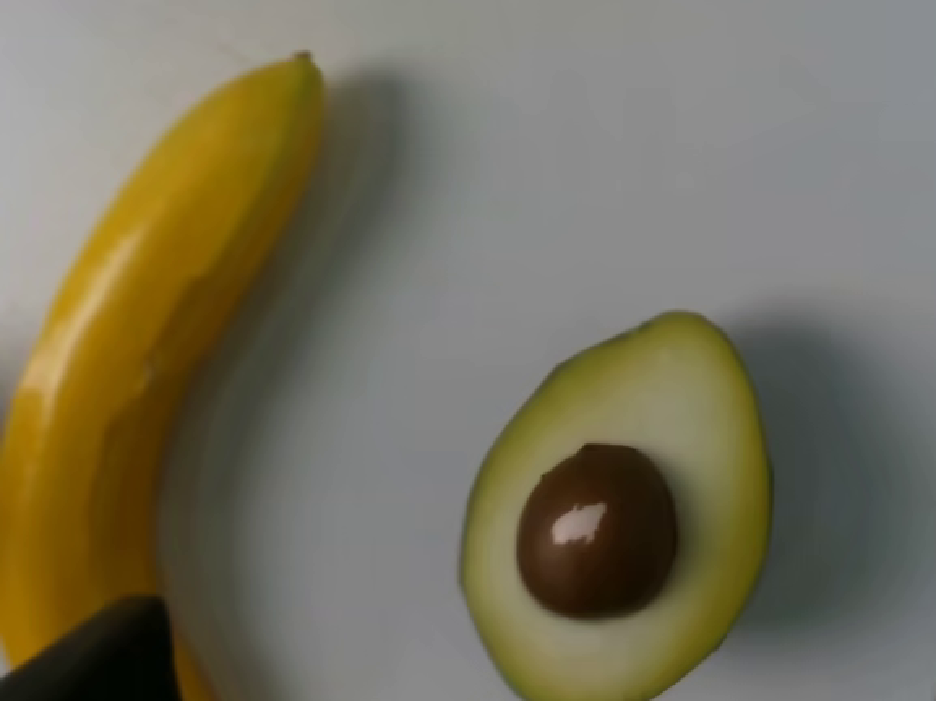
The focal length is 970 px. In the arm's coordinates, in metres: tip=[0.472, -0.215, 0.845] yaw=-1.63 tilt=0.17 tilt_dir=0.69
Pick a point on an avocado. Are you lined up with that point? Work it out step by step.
Avocado: at (618, 518)
Where the gripper would land: (585, 403)
Gap right in the picture ≈ 0.008 m
Gap up in the picture ≈ -0.019 m
Picture right, in the arm's axes = (cos(yaw), sin(yaw)) = (cos(-1.63), sin(-1.63)) = (-0.059, -0.998)
Picture up, in the arm's axes = (-sin(yaw), cos(yaw)) = (0.998, -0.059)
Move = gap right * picture right + gap up * picture up = 0.008 * (-0.059, -0.998) + (-0.019) * (0.998, -0.059) = (-0.019, -0.007) m
Target = tip + move = (0.472, -0.215) + (-0.019, -0.007) = (0.453, -0.222) m
Length of the move = sqrt((-0.019)^2 + (-0.007)^2) = 0.02025 m
Lined up (within 0.02 m)? 0.02025 >= 0.02, so no
